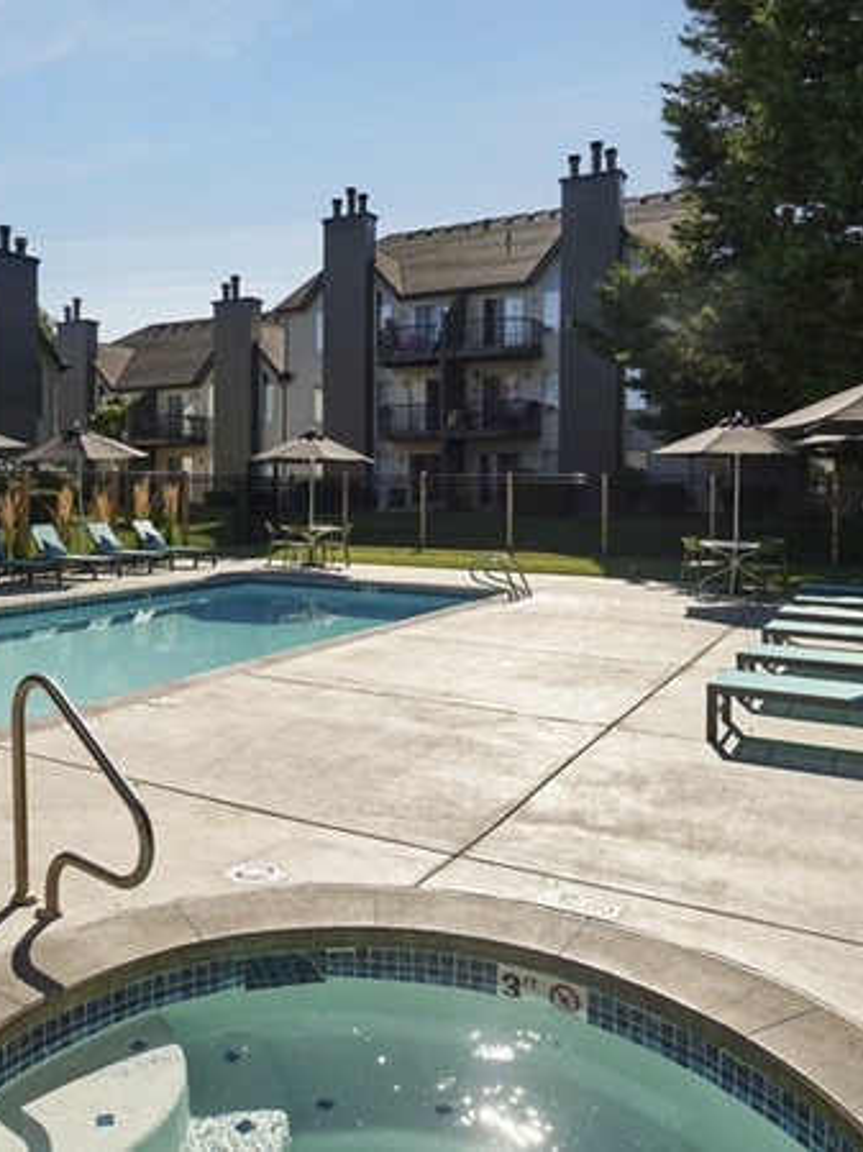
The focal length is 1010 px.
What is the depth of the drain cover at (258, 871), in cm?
446.5
